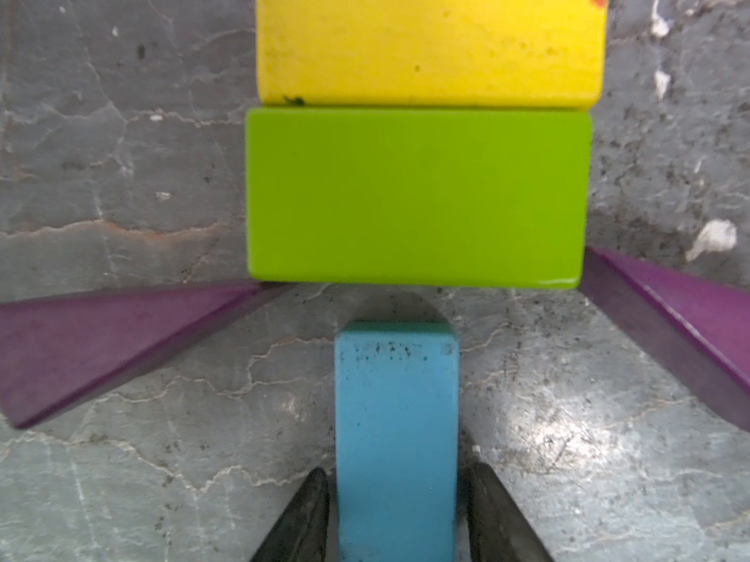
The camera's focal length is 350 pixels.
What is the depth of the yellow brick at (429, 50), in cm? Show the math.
Real size ≈ 5.9 cm
Opposite edges: (257, 50), (605, 50)
Size in pixels = 605 - 257 = 348 px
Distance from the camera = focal length * real size / size in pixels = 350 * 5.9 / 348 = 5.9 cm
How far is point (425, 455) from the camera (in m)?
0.080
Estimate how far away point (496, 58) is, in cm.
5.9
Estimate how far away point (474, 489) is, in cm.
8.5
